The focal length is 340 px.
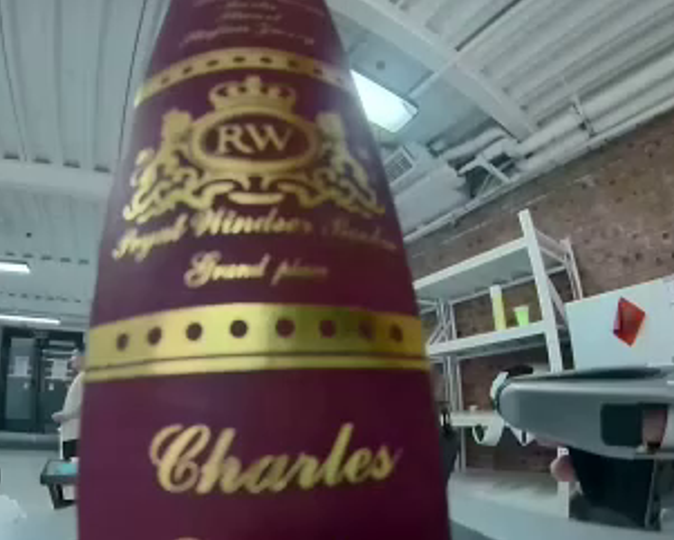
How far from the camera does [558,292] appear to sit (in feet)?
6.753

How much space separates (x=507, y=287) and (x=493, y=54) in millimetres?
1488

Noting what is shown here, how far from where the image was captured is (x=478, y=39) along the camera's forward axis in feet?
5.439

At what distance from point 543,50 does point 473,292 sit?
1646 millimetres

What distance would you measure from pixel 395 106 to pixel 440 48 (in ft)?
1.323

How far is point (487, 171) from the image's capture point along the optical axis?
2371mm

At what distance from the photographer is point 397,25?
1435 mm

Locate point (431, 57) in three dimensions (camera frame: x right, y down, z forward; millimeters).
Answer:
(491, -1068, 1605)

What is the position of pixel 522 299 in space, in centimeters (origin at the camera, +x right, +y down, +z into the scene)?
(129.0, 17.3, 226.1)

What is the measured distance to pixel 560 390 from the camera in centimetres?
13.9

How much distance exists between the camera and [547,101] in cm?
208.4

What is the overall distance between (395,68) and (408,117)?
0.406 metres

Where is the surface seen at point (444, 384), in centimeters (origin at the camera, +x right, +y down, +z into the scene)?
(84.8, 85.8, 250.6)

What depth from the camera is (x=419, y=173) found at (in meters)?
2.433

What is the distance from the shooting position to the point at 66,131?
6.025 feet

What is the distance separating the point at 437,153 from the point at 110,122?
228.4cm

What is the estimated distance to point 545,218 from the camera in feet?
7.373

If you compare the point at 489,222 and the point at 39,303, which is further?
the point at 39,303

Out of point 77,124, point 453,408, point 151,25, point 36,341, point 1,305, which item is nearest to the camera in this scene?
point 151,25

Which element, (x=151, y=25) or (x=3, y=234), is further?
(x=3, y=234)

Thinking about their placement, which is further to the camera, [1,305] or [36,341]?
[36,341]

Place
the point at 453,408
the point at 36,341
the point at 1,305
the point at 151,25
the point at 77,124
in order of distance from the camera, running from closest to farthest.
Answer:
the point at 151,25
the point at 77,124
the point at 453,408
the point at 1,305
the point at 36,341

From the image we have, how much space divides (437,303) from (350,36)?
1.957 meters
